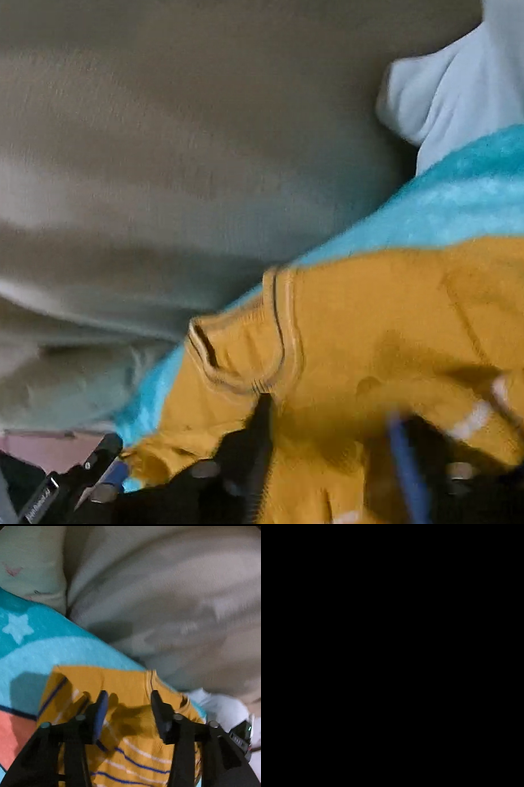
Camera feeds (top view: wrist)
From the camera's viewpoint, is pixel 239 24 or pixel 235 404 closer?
pixel 239 24

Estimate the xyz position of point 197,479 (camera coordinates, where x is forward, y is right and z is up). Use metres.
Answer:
(0.071, -0.018, -0.051)

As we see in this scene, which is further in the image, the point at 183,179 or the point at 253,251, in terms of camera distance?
the point at 253,251

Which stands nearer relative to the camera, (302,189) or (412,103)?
(412,103)

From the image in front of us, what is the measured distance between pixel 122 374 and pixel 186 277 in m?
0.281

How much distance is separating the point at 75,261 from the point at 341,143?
189 mm

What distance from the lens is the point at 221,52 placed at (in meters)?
0.114

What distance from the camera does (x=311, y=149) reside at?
0.168 metres

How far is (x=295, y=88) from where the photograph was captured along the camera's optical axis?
0.137 meters

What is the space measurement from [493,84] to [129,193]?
177 millimetres

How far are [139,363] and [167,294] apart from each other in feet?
0.774

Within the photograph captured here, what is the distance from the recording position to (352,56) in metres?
0.127

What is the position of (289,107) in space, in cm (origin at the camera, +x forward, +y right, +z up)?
(14.3, 0.9, 6.9)

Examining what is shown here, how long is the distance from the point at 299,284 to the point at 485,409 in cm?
9.7

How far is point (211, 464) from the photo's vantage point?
0.251ft

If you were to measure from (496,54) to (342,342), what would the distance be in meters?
0.138

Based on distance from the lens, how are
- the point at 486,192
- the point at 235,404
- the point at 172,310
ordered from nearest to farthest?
1. the point at 486,192
2. the point at 235,404
3. the point at 172,310

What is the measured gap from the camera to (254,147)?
16.0cm

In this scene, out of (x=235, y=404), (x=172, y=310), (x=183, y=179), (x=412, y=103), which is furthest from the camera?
(x=172, y=310)

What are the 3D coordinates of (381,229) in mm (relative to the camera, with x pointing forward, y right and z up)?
(151, 54, 15)

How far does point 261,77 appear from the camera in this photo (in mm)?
128

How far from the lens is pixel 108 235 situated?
0.203 metres

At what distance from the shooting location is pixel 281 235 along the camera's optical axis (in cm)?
23.1
